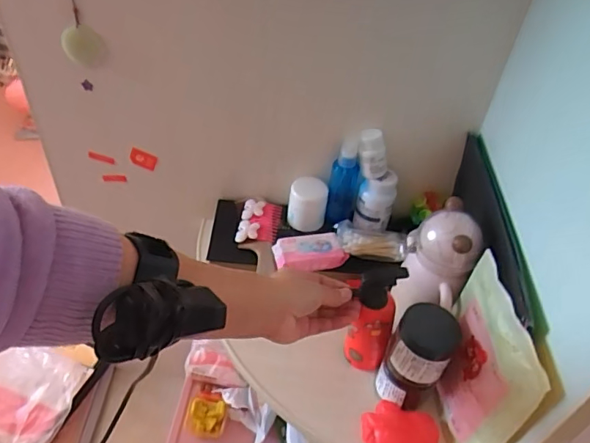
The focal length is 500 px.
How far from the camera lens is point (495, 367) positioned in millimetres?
469

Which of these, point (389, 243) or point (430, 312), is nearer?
point (430, 312)

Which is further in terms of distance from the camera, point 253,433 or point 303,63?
point 253,433

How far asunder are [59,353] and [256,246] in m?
0.68

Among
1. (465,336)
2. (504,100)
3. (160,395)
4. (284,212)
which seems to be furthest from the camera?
(160,395)

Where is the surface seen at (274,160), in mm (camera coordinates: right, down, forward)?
(-32, -93, 764)

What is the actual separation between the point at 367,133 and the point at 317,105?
7.7 cm

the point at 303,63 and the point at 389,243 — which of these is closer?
the point at 303,63

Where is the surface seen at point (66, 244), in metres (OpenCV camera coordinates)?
(-0.137, 0.014, 0.288)

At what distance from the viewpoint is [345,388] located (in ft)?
1.98

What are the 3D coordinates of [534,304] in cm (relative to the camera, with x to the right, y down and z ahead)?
(20.6, 7.2, 44.7)

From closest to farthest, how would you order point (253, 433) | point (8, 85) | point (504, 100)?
1. point (504, 100)
2. point (253, 433)
3. point (8, 85)

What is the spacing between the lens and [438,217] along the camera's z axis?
559 mm

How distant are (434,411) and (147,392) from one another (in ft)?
2.69

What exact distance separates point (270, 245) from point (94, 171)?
0.30 m

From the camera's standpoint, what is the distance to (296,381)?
605 mm

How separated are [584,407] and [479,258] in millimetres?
178

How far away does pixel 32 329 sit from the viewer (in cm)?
28.8

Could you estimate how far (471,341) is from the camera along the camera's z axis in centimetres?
51.1

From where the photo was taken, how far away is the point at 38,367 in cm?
105.0

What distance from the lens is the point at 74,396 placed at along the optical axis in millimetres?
1024

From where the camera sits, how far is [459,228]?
53.4 centimetres

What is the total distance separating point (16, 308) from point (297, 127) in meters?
0.49
